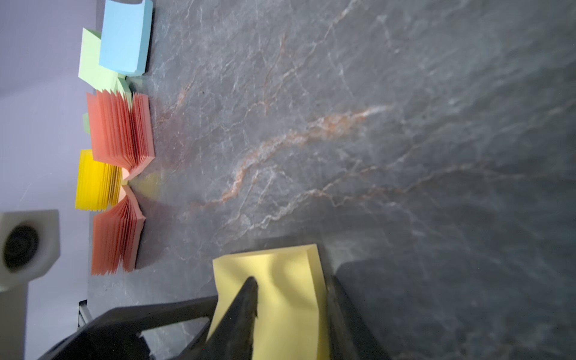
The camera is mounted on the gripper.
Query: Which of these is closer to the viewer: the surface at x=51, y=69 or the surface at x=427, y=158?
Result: the surface at x=427, y=158
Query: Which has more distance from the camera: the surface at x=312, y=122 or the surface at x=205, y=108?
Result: the surface at x=205, y=108
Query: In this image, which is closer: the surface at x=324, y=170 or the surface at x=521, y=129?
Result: the surface at x=521, y=129
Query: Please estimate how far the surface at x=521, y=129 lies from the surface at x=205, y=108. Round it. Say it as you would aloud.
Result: eighteen centimetres
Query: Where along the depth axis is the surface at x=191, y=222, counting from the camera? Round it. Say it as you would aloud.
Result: eighteen centimetres
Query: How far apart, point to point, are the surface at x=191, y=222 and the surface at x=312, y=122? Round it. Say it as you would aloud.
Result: fourteen centimetres
